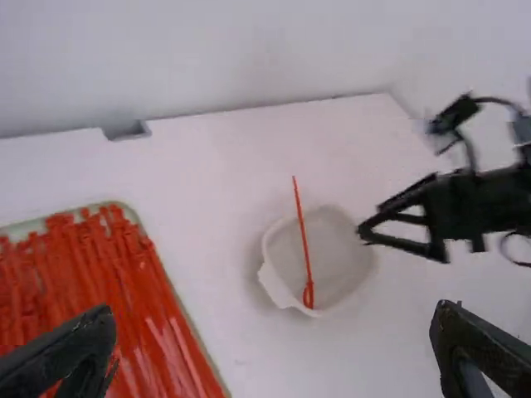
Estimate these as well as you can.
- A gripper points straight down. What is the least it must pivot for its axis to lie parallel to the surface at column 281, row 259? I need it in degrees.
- 88°
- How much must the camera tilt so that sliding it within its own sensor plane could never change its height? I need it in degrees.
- 43°
